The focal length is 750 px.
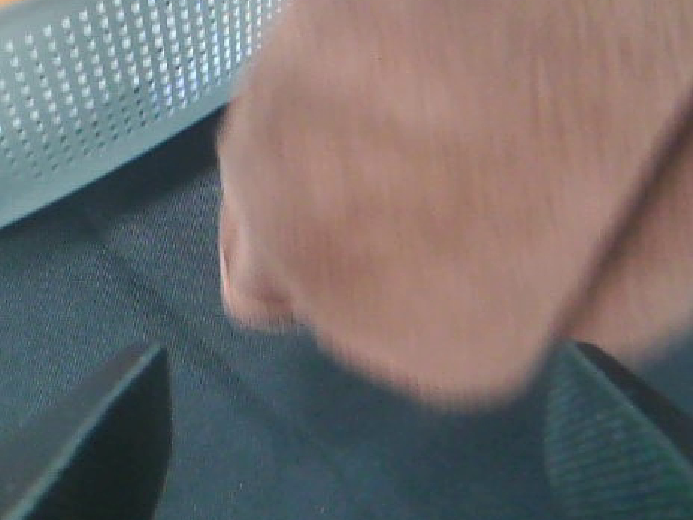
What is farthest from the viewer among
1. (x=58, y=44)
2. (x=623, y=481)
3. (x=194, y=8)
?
(x=194, y=8)

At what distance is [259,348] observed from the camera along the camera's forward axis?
0.44 metres

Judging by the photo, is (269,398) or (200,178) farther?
(200,178)

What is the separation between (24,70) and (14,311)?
14.3cm

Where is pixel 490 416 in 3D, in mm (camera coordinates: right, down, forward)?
(82, 88, 433)

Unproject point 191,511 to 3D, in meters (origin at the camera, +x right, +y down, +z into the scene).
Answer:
(-0.078, 0.127, 0.394)

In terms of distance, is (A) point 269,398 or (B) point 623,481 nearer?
(B) point 623,481

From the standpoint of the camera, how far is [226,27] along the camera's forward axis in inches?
18.85

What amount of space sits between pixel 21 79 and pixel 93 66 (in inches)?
1.67

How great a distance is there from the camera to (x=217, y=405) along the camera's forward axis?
0.42 m

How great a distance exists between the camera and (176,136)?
1.722 feet

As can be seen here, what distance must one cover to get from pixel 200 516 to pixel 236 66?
0.29m

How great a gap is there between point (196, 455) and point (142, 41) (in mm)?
235

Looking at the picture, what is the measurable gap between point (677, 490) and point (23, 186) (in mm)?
439

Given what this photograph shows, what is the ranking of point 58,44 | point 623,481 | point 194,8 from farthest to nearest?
point 194,8 > point 58,44 > point 623,481

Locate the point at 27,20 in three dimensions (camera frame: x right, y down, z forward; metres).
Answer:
(-0.156, -0.117, 0.362)

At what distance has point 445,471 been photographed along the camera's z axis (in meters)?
0.41

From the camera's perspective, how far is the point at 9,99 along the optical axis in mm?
394

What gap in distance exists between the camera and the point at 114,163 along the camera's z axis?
498 mm

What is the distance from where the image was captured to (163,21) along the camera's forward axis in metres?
0.43

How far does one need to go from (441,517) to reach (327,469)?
0.209ft

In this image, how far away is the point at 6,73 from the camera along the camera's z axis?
380mm

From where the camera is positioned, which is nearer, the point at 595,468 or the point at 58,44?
the point at 595,468
